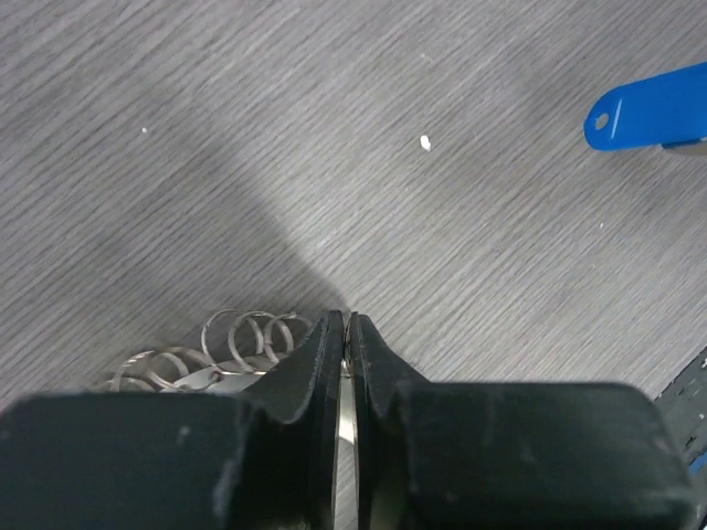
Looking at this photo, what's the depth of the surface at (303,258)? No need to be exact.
I'd say 0.16 m.
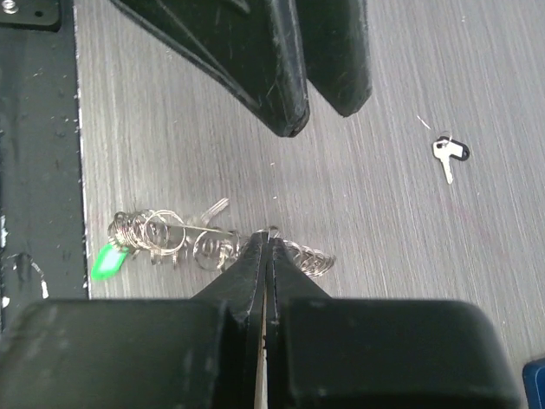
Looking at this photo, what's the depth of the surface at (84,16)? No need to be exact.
I'd say 0.31 m.
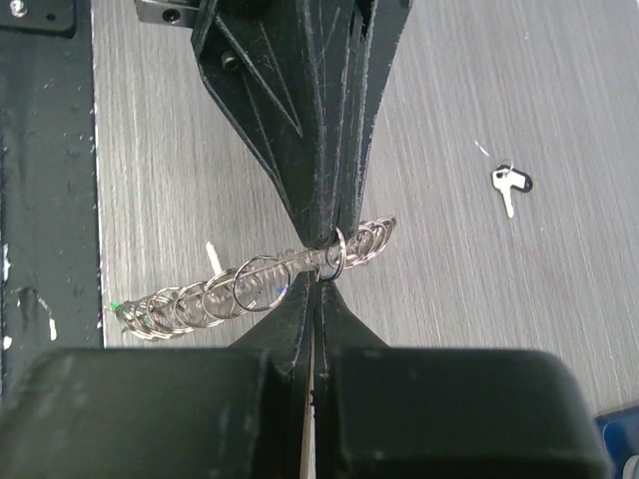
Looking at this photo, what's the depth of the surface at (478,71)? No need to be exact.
I'd say 0.44 m.
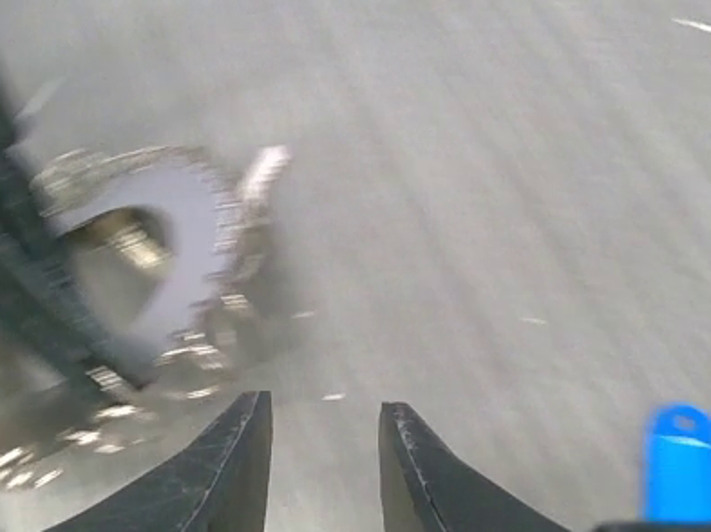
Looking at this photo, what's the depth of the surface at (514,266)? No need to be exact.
I'd say 0.27 m.
